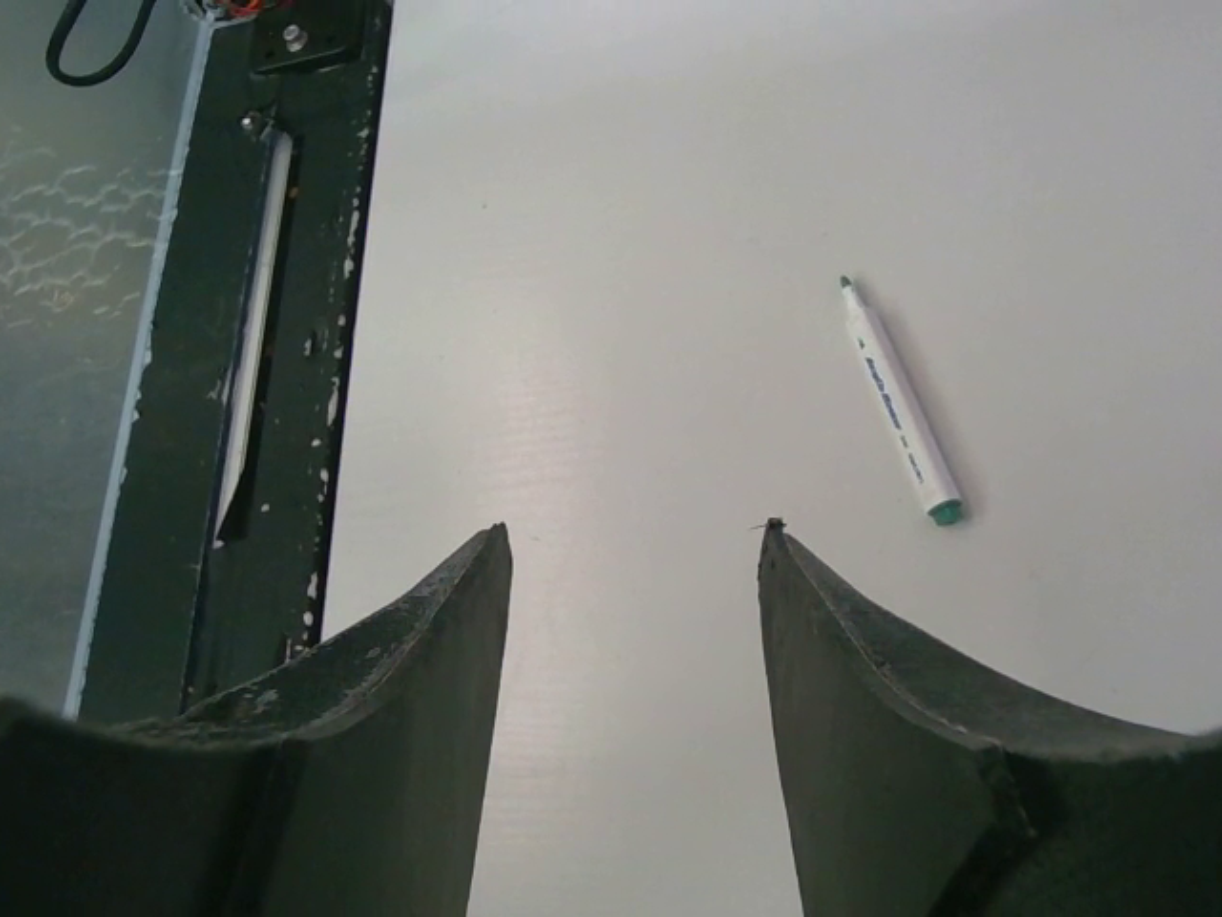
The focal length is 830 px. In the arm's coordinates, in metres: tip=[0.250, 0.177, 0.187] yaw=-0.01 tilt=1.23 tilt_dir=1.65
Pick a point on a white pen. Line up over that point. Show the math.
White pen: pixel (886, 377)
Going straight down, the gripper lands at: (751, 647)
Offset right in the picture ≈ 0.060 m
Offset up in the picture ≈ 0.103 m
Picture right, in the arm's axes = (cos(yaw), sin(yaw)) = (cos(-0.01), sin(-0.01)) = (1.000, -0.010)
Picture up, in the arm's axes = (-sin(yaw), cos(yaw)) = (0.010, 1.000)
Move = offset right × picture right + offset up × picture up = 0.060 × (1.000, -0.010) + 0.103 × (0.010, 1.000) = (0.061, 0.102) m
Target = tip + move = (0.250, 0.177) + (0.061, 0.102) = (0.311, 0.279) m
Length of the move = √(0.061² + 0.102²) = 0.119 m
Already lined up (within 0.02 m)? 0.119 ≥ 0.02, so no
